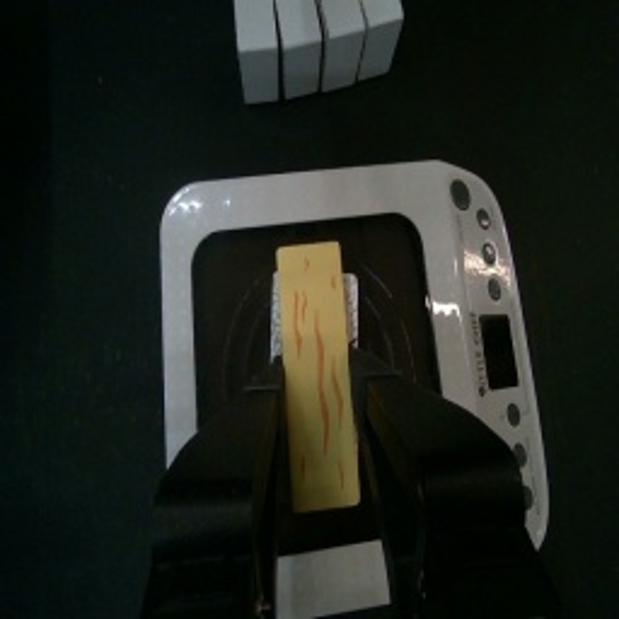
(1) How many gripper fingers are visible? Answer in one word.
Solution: Two
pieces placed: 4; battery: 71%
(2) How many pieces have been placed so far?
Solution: 4 pieces
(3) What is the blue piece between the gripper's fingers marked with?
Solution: It's yellow, not blue, with orange-red streaks.
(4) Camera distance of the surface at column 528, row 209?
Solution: 21.7 cm
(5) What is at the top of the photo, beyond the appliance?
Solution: It is a row of white blocks standing side by side.
